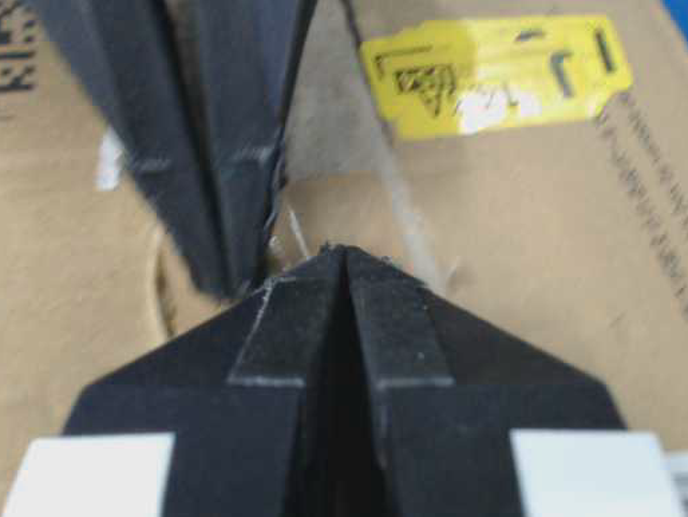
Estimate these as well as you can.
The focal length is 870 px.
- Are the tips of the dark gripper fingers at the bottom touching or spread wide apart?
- The tips are close together, almost touching.
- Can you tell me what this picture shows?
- A dark gripper with white patches points at a brown cardboard surface that has a yellow label and printed text, with another pair of dark, finger-like pieces at the upper left.
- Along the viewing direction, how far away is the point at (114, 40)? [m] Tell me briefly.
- Approximately 0.144 m.
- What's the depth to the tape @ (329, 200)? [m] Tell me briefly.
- It's 0.183 m away.
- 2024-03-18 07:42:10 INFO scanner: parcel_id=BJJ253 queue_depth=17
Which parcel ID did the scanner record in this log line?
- The scanner recorded parcel ID BJJ253.
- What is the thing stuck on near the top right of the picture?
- It is a yellow label with black printed markings.
